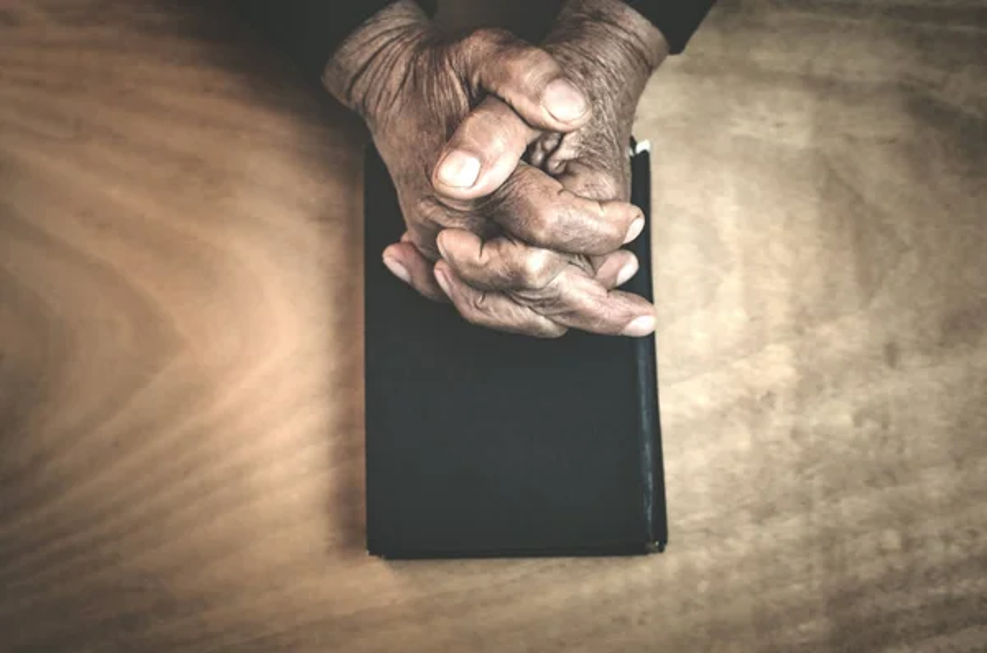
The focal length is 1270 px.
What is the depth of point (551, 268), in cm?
56.0
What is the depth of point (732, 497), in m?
0.619
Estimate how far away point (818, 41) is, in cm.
64.7
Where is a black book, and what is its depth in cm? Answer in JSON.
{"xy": [504, 421], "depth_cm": 60.6}
